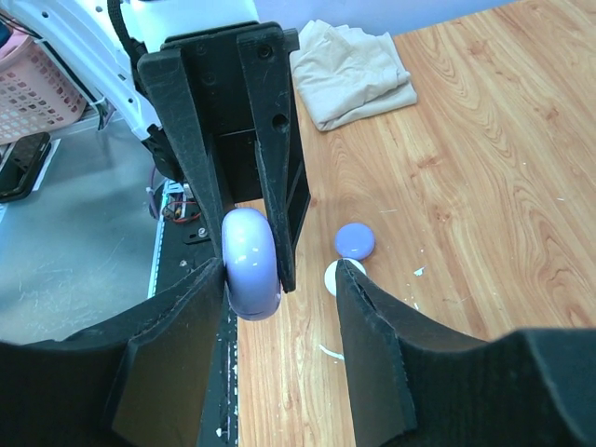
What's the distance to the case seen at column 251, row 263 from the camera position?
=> From the lens, the case seen at column 251, row 263 is about 5.7 in away.
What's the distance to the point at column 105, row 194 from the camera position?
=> From the lens, the point at column 105, row 194 is about 24.9 in away.
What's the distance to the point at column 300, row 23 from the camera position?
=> From the lens, the point at column 300, row 23 is about 26.8 in away.
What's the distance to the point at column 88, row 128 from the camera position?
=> From the lens, the point at column 88, row 128 is about 30.1 in away.
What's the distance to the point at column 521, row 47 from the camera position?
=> From the lens, the point at column 521, row 47 is about 23.0 in away.
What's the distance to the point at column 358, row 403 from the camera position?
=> From the lens, the point at column 358, row 403 is about 3.9 in away.
